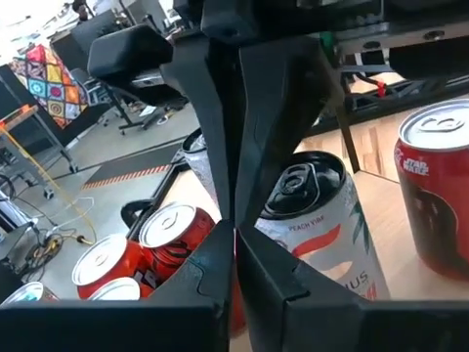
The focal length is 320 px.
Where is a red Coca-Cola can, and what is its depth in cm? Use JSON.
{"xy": [454, 147], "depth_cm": 17.7}
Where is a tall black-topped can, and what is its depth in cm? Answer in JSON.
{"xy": [312, 219], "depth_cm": 14.7}
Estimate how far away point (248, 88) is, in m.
0.131
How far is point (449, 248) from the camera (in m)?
0.217
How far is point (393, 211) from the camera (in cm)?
31.8
